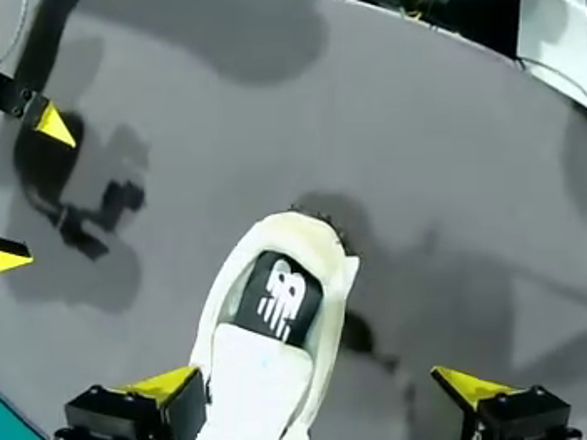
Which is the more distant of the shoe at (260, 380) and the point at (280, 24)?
The point at (280, 24).
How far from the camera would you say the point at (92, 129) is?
Approx. 35.1 cm.
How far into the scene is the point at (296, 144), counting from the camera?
Approx. 32.3 cm.
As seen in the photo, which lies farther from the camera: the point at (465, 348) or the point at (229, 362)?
The point at (465, 348).
